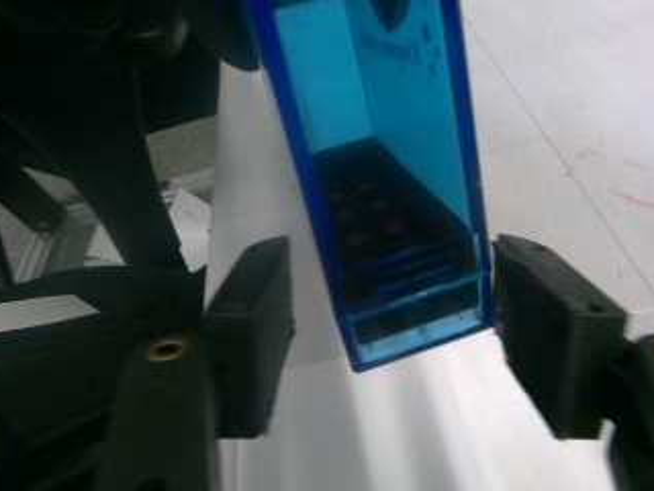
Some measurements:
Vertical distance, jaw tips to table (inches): 3.3
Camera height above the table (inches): 7.0
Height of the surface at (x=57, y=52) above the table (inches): 3.0
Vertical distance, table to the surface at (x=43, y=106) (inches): 1.3
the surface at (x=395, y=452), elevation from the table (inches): 0.0
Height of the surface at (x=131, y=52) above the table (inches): 2.2
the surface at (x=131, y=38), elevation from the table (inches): 2.5
